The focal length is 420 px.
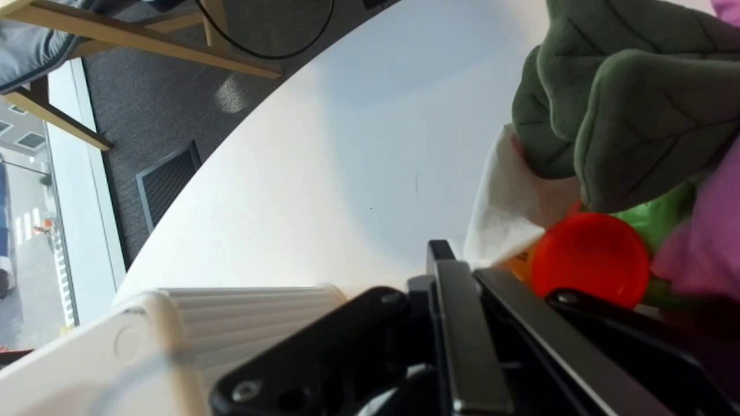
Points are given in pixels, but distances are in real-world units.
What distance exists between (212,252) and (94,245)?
4.347 feet

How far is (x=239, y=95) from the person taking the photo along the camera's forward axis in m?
1.380

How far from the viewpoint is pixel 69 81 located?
1647 millimetres

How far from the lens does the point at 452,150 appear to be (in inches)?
11.96

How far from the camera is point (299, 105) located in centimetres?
35.8

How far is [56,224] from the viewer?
4.912ft

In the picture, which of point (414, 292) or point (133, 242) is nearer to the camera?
point (414, 292)

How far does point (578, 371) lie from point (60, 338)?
0.640 feet

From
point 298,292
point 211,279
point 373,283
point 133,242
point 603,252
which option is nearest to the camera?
point 603,252

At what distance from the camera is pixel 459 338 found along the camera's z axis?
9.3 cm

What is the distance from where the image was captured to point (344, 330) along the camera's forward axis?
0.101 meters

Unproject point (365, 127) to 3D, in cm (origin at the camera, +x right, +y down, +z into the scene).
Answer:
(-0.5, -6.5, 33.2)

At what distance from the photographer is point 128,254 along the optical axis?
140.1 centimetres

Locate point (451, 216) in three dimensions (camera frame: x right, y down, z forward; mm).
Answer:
(55, 4, 293)

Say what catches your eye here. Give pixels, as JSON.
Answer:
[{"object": "white film", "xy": [502, 203]}]

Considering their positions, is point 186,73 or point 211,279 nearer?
point 211,279

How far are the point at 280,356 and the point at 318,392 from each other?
0.50 inches

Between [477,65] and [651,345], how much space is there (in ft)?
0.822
